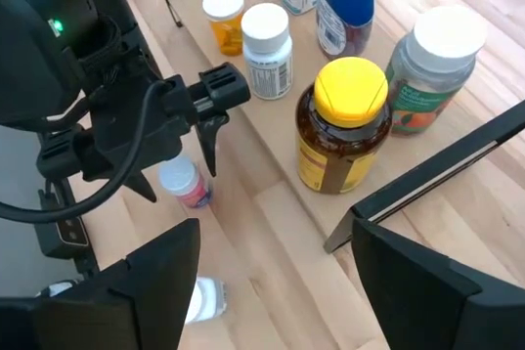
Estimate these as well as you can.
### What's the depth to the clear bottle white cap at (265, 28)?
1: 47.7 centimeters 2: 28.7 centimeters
2

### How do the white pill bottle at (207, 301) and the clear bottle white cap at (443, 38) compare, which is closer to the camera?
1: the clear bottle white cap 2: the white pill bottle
1

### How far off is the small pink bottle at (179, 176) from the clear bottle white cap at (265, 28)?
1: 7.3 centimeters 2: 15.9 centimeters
2

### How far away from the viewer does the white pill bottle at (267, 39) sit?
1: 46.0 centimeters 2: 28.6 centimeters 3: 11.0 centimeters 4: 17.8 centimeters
2

